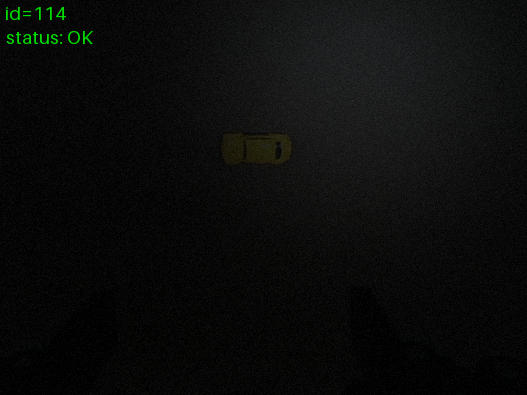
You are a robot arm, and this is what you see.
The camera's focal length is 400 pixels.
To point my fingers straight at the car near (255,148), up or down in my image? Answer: up
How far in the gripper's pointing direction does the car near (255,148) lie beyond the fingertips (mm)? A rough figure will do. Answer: 419 millimeters
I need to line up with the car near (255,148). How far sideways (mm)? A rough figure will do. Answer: right: 7 millimeters
